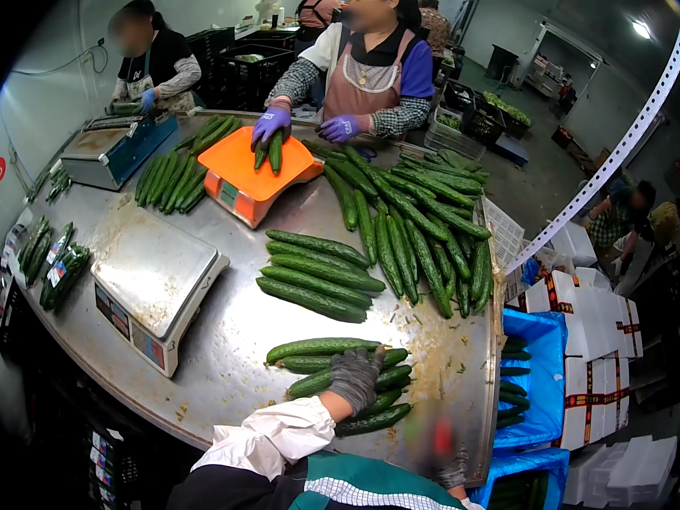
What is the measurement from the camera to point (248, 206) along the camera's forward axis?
2.030 feet

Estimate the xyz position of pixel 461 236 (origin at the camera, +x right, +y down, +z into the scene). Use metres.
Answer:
(0.342, -0.053, 0.680)

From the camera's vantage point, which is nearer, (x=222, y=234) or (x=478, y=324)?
(x=478, y=324)

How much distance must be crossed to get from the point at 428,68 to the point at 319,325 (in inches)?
33.08

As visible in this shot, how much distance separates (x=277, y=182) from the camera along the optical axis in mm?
609

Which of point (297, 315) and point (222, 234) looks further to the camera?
point (222, 234)

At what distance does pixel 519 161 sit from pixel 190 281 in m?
3.321

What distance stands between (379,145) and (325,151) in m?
0.224

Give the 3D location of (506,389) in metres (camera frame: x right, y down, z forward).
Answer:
(0.602, 0.502, 0.722)

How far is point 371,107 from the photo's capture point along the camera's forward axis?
783 millimetres

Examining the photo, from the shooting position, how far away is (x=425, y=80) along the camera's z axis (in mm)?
687

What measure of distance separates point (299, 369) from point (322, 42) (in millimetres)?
972

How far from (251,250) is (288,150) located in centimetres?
28.6

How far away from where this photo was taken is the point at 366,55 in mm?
668

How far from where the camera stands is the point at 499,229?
1.116m

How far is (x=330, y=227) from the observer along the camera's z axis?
2.318 feet

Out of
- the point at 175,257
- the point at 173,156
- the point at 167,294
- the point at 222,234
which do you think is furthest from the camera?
the point at 173,156

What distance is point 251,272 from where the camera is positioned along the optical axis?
2.010 feet

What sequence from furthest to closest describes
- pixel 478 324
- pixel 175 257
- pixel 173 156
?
pixel 173 156 → pixel 478 324 → pixel 175 257

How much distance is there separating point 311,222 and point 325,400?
1.525 ft

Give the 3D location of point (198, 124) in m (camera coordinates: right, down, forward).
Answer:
(-0.633, -0.564, 0.920)

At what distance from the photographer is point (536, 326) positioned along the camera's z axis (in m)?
0.700

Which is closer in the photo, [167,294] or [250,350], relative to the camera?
[167,294]
